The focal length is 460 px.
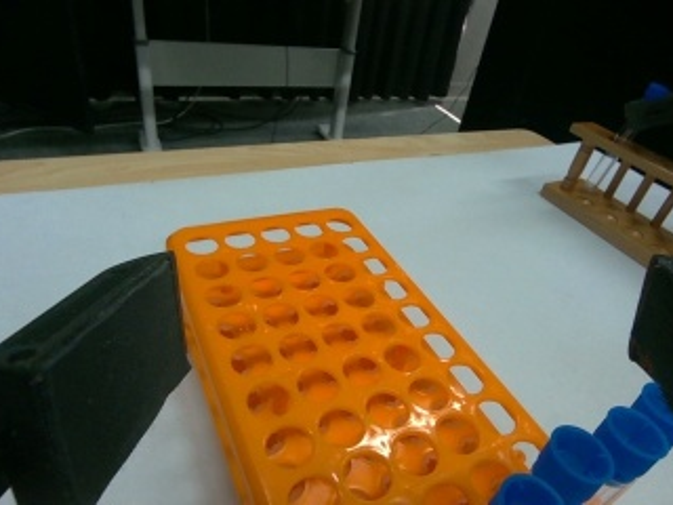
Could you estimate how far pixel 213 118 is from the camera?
6.696ft

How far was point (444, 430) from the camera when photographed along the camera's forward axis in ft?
0.635

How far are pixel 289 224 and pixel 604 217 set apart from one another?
341 mm

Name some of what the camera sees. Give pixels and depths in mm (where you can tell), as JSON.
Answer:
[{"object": "blue caps", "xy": [592, 459], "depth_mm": 113}, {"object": "wooden rack", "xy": [655, 211]}, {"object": "orange rack", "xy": [339, 356], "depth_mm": 215}]

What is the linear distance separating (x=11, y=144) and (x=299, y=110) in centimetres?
118.3

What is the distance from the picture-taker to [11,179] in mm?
413

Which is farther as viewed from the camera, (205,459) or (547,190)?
(547,190)

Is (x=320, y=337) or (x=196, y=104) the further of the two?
(x=196, y=104)

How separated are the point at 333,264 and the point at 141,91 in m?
1.564

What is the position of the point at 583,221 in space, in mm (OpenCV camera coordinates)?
(258, -32, 460)

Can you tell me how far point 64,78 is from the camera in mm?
1459

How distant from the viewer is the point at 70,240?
329 millimetres

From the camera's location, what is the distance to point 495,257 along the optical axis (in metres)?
0.389

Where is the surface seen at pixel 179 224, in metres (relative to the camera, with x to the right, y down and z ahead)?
(-0.121, -0.022, 0.364)

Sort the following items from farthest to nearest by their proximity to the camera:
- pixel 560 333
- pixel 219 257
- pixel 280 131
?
pixel 280 131, pixel 560 333, pixel 219 257

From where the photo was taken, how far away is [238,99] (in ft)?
7.366

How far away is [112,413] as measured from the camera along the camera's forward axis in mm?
68

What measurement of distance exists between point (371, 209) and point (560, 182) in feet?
0.788
